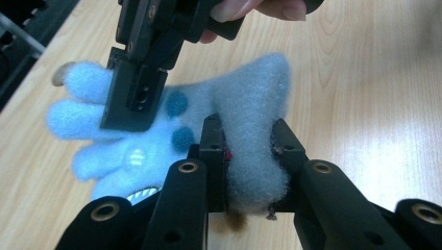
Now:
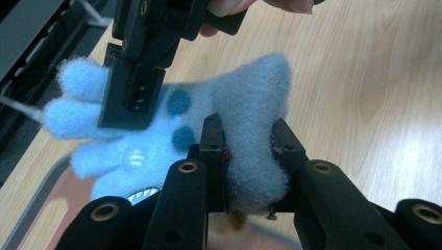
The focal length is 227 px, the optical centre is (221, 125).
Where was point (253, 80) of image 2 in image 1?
moved
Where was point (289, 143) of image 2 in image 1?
on the gripper
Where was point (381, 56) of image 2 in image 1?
[320, 126]
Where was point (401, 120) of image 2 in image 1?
hidden
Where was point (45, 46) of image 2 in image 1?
out of view
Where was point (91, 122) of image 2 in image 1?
moved
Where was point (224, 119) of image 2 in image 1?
moved
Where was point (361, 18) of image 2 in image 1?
[295, 78]
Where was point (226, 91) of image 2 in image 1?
moved
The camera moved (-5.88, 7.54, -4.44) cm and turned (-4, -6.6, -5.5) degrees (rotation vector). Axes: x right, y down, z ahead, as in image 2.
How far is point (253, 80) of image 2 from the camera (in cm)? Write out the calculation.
Match in image 1: it moved, so can't triangulate
Depth by eye ≈ 9.2 cm
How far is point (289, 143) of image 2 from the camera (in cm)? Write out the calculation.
Match in image 1: it moves with the camera, so can't triangulate
Depth by eye ≈ 7.8 cm
